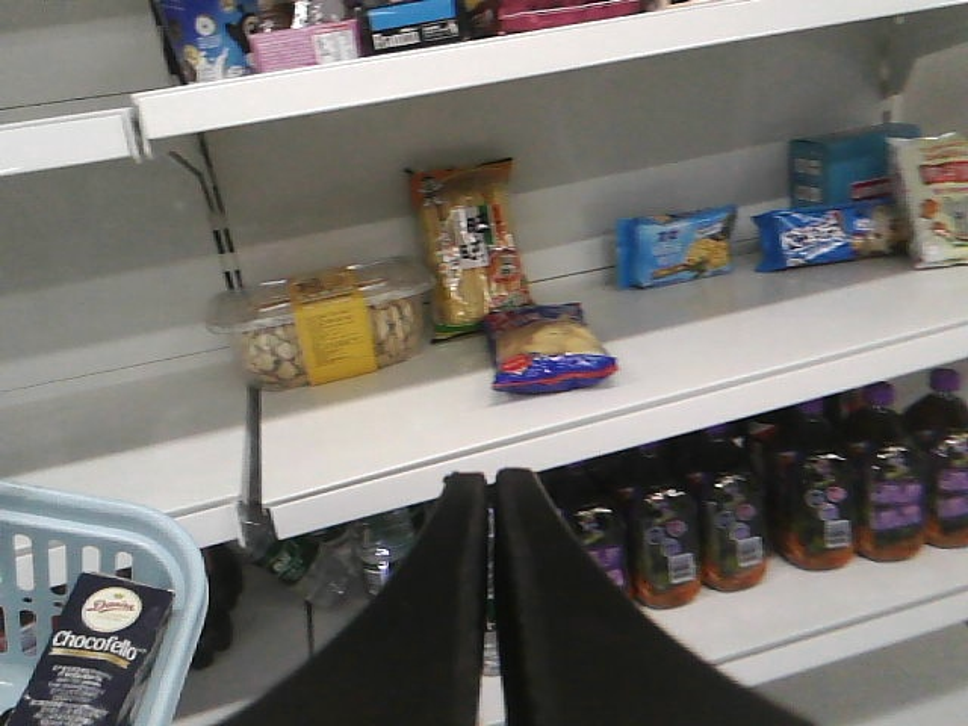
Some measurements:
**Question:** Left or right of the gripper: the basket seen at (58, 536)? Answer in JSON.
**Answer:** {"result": "left"}

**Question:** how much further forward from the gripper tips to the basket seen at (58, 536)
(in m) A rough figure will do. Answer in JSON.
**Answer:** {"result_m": 0.22}

